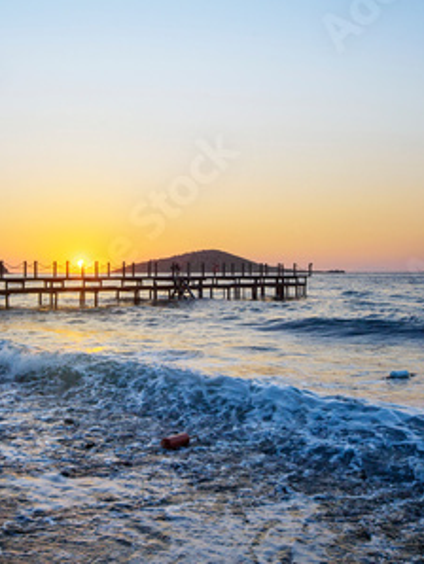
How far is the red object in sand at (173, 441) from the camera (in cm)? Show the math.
Endpoints: (160, 445), (190, 438)
True size ≈ 38.8 cm
Size in the image = √((190 − 160)² + (445 − 438)²) = 31 px
Focal length ≈ 600 px
Depth = focal length × true size ÷ size in the image = 600 × 38.8 ÷ 31 = 751.0 cm
